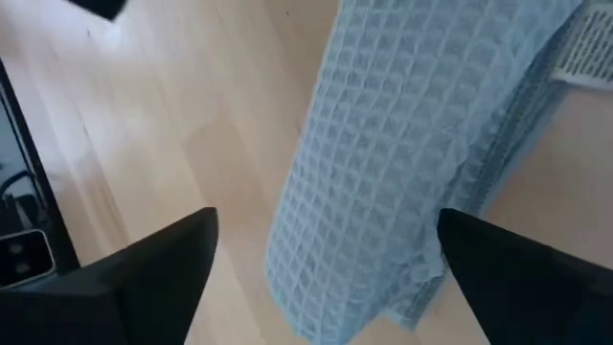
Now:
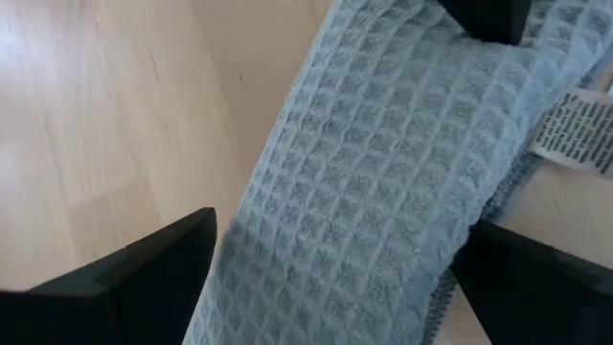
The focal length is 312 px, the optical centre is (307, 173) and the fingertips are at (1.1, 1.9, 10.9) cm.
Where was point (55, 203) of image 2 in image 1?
[172, 137]
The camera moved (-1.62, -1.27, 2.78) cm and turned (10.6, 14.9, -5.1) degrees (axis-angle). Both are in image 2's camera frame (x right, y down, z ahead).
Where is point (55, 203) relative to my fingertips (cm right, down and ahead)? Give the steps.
Same point in image 1: (172, 137)
Lens distortion: small
Without the rotation = (172, 137) rotated by (-10.6, -14.9, 5.1) degrees = (64, 176)
Parallax in y = 176 − 203 = -27 px
Pixels from centre = 176 − 173 = 3 px
Depth = (focal length × move down − pixels from centre × move ahead) ÷ parallax = (312 × (-1.27) − 3 × 2.78) ÷ (-27) = (-396.24 − 8.34) ÷ (-27) = -404.58 ÷ (-27) = 15.0 cm
Right of the camera ≈ -12.3 cm
Down from the camera ≈ 1.5 cm
From the fingertips = (right, down, depth) − fingertips = (-12.3, 1.5, 15.0) − (1.1, 1.9, 10.9) = (-13.4, -0.4, 4.1) cm
Between the fingers? no
